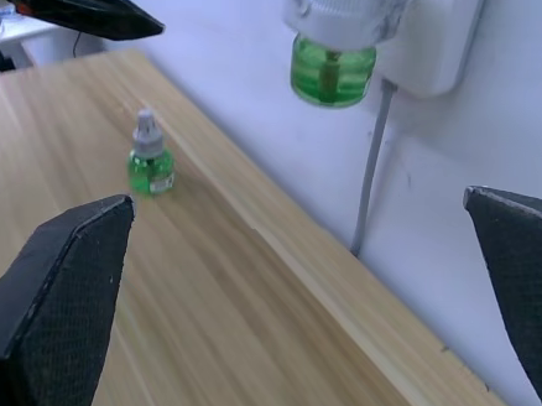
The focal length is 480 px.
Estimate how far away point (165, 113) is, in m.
0.567
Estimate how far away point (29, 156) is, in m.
0.484
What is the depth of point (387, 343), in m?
0.331
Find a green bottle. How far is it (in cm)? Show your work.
Location: (150, 164)
Edge pixels: (150, 110), (150, 193)
Size in pixels = 193 - 110 = 83 px
Physical size ≈ 7.9 cm
Distance from the camera = focal length · physical size / size in pixels = 480 · 7.9 / 83 = 45.7 cm
